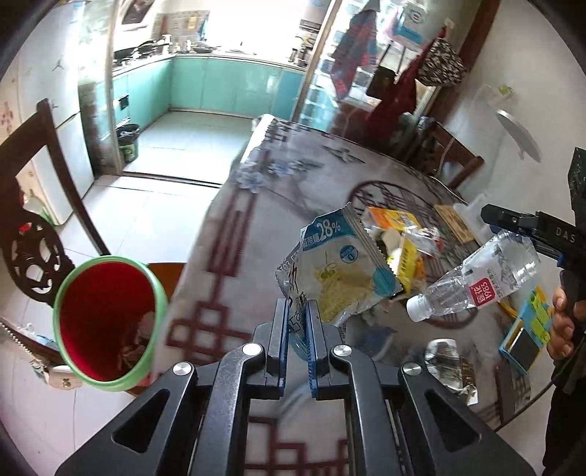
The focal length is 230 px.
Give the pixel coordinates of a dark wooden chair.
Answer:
(33, 227)

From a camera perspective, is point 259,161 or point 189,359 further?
point 259,161

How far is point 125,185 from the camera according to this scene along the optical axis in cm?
126.4

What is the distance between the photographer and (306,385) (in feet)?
0.75

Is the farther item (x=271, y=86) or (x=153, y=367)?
(x=271, y=86)

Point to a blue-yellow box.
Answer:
(525, 330)

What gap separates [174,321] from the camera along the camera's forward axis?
23.7cm

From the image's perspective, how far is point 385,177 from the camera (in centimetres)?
61.5

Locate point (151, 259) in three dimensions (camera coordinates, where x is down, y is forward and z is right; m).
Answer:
(0.061, 1.027, -0.753)

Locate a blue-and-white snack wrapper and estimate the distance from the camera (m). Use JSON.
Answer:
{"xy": [340, 267], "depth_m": 0.148}

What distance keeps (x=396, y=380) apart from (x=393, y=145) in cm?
142.2

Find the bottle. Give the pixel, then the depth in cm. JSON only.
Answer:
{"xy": [479, 282], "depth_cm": 15.9}

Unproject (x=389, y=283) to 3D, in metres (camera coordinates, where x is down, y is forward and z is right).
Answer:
(0.025, 0.146, 0.066)

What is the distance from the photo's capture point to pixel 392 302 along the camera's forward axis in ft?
1.10

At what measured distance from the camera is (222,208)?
360mm

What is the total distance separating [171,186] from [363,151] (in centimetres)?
127.9

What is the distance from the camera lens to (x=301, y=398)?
217 millimetres

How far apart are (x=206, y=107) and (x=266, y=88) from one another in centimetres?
75.6

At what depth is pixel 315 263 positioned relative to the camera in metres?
0.14

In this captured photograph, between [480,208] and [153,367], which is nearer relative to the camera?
[153,367]

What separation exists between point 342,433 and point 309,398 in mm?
66
